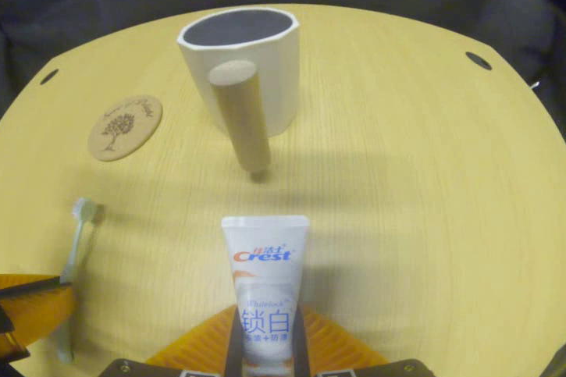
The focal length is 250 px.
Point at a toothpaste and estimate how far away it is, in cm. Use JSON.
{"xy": [266, 281], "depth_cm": 11.5}
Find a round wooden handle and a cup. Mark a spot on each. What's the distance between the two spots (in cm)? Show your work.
Round wooden handle: pixel (241, 117), depth ≈ 10.8 cm
Cup: pixel (247, 62), depth ≈ 9.4 cm
Gap in the image plane ≈ 2.5 cm
Depth gap = 10.8 - 9.4 = 1.4 cm
Total distance = sqrt(gap in the image plane^2 + depth gap^2) = sqrt(2.5^2 + 1.4^2) = 2.9 cm
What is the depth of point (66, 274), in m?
0.147
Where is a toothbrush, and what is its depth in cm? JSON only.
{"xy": [77, 234], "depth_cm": 16.5}
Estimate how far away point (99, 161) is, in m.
0.201
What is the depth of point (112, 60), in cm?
28.2
